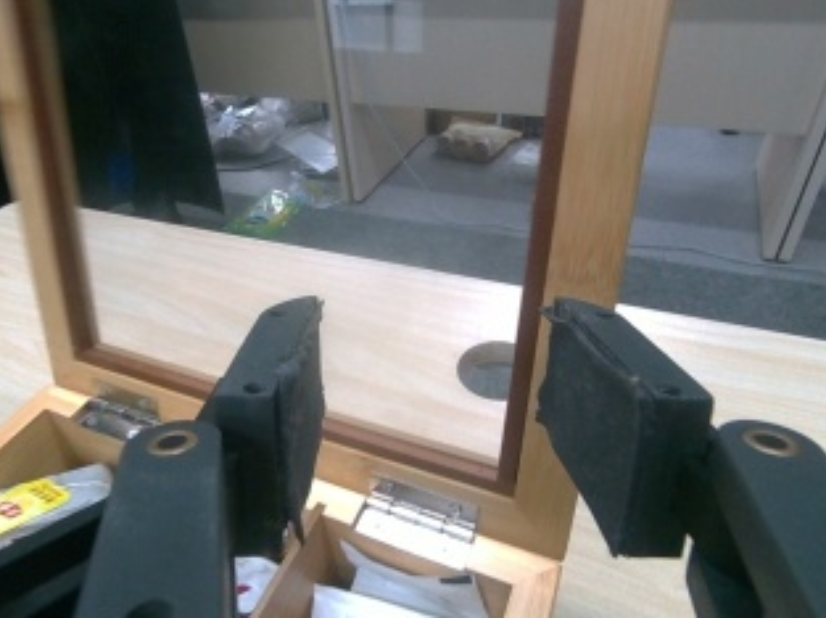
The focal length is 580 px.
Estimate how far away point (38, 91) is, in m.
0.211
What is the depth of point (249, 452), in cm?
7.3
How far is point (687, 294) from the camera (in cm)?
134.2
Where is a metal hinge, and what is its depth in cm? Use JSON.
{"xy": [415, 518], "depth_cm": 19.0}
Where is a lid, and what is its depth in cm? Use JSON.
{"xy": [154, 291], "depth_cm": 23.1}
